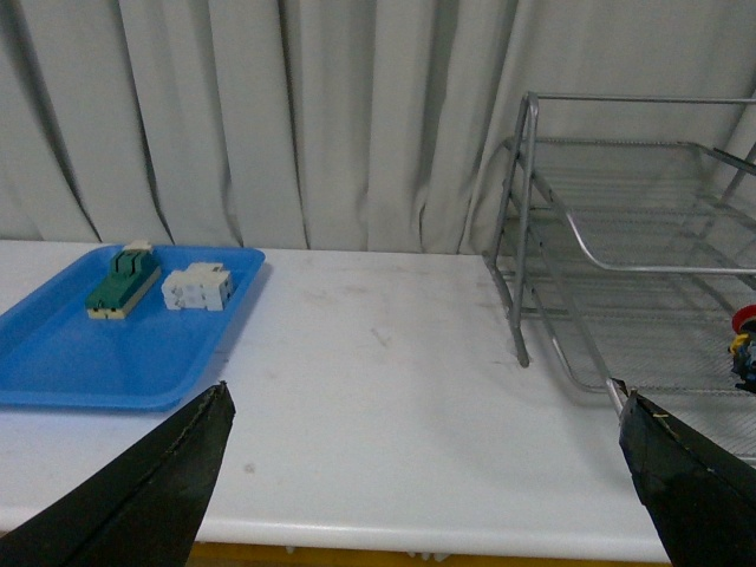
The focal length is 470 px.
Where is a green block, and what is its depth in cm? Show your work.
Pixel: (123, 284)
Edge pixels: (94, 318), (151, 249)
Size in pixels = √((151 - 94)² + (318 - 249)²) = 89 px
Real size ≈ 12.2 cm
Depth = focal length × real size / size in pixels = 470 × 12.2 / 89 = 64.4 cm
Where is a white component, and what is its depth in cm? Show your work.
Pixel: (197, 288)
Edge pixels: (162, 287), (232, 287)
Size in pixels = 232 - 162 = 70 px
Real size ≈ 8.3 cm
Depth = focal length × real size / size in pixels = 470 × 8.3 / 70 = 55.7 cm
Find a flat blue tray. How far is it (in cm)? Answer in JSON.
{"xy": [70, 354], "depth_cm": 52.3}
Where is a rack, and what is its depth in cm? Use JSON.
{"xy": [568, 226], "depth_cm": 41.0}
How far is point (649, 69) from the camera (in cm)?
58.0
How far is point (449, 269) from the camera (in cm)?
71.2
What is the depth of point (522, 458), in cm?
41.1
